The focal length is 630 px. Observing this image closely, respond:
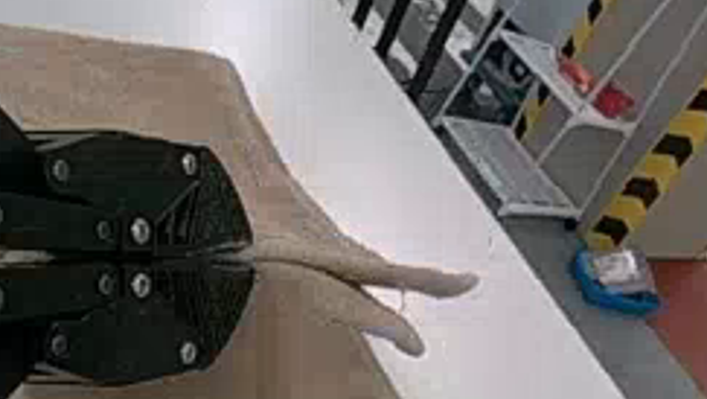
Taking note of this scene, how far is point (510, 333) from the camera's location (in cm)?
42.8

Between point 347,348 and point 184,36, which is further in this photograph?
point 184,36

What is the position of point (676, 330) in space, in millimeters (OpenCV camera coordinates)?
(1171, 473, 2112)

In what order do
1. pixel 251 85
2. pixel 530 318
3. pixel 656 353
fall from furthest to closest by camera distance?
pixel 656 353, pixel 251 85, pixel 530 318

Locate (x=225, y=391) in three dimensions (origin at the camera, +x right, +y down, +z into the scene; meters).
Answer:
(-0.058, 0.089, 0.300)

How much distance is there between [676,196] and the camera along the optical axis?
2.225m

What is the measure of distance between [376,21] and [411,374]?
303.1 cm

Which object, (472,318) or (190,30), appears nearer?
(472,318)

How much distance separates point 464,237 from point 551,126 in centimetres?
219.3

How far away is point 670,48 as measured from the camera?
2076 millimetres

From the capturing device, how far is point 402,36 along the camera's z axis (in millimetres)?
3197

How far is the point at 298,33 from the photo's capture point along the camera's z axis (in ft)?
2.254

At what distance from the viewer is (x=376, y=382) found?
1.101ft

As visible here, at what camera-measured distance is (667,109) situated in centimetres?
207.6

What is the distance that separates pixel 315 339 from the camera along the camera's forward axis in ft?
1.117

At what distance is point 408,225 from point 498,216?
5.901 ft

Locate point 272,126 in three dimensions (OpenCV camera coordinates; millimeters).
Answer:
(-61, -56, 523)

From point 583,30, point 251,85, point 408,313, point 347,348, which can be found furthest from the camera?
point 583,30

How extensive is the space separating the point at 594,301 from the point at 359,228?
1789 millimetres

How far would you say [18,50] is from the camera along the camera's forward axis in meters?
0.445

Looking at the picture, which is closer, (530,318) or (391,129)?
(530,318)

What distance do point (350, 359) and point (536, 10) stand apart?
2.641 meters

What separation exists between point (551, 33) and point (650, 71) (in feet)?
1.854
